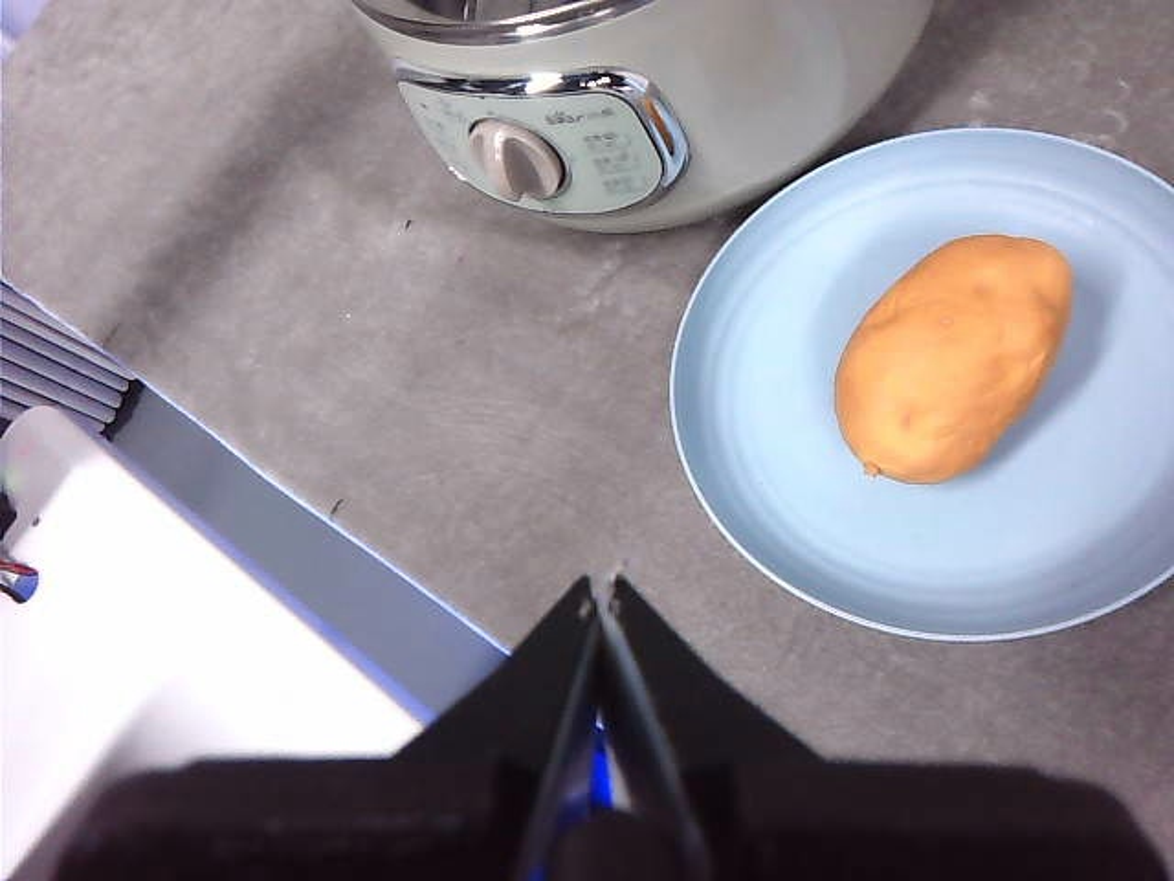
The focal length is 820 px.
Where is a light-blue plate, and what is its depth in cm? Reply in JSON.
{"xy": [1053, 533], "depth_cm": 28.8}
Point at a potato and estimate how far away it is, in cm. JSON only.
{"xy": [951, 353], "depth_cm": 26.7}
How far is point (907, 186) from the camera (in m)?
0.344
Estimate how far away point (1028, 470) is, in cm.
29.8
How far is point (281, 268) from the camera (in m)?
0.476
